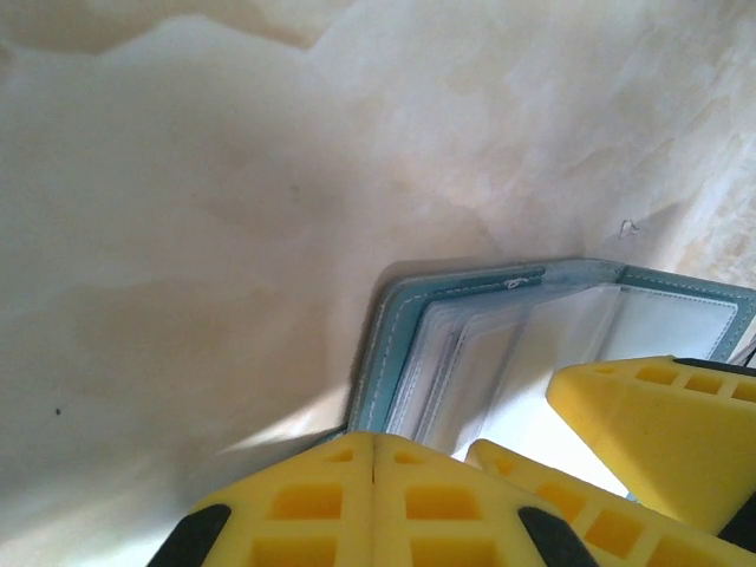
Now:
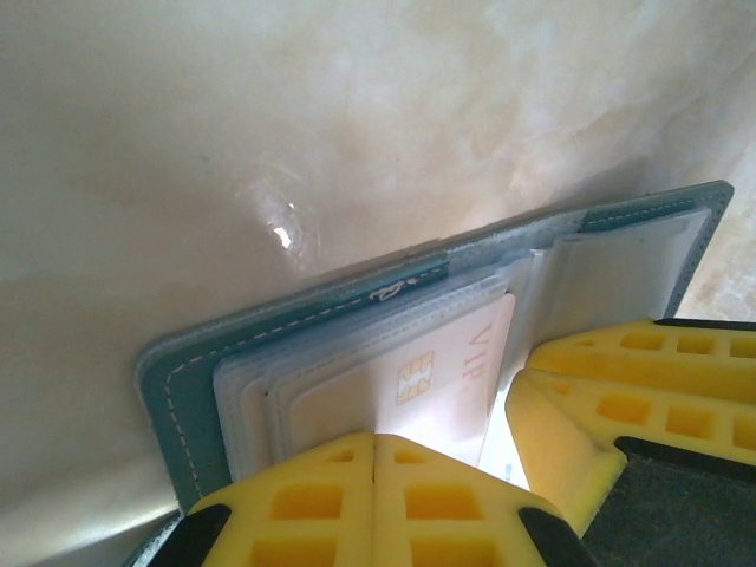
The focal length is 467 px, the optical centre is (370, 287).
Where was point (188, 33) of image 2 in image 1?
[297, 95]
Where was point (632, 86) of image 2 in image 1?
[613, 132]
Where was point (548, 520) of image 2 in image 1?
on the gripper
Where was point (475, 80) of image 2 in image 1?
[494, 129]
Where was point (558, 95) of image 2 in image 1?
[556, 139]
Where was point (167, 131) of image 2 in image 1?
[273, 168]
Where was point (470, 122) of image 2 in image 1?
[489, 161]
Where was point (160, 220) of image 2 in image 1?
[258, 236]
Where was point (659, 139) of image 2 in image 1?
[634, 175]
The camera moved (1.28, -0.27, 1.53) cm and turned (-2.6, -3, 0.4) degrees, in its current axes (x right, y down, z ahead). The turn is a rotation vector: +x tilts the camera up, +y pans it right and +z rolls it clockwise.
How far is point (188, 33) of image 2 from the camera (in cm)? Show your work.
In image 1: (297, 95)
Lens distortion: small
Corrected for the turn = (297, 95) rotated by (2.6, 3, -0.4) degrees = (319, 72)
Shift in x = 319 - 188 = 131 px
Pixels from centre = 319 - 370 = -51 px
Depth = (focal length · move right - pixels from centre · move ahead) / shift = (467 · 1.28 - (-51) · 1.53) / 131 = (597.76 - (-78.03)) / 131 = 675.79 / 131 = 5.2 cm
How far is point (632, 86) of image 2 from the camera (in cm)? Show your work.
In image 1: (613, 132)
Lens distortion: small
Corrected for the turn = (613, 132) rotated by (2.6, 3, -0.4) degrees = (648, 101)
Shift in x = 648 - 632 = 16 px
Pixels from centre = 648 - 370 = 278 px
Depth = (focal length · move right - pixels from centre · move ahead) / shift = (467 · 1.28 - 278 · 1.53) / 16 = (597.76 - 425.34) / 16 = 172.42 / 16 = 10.8 cm
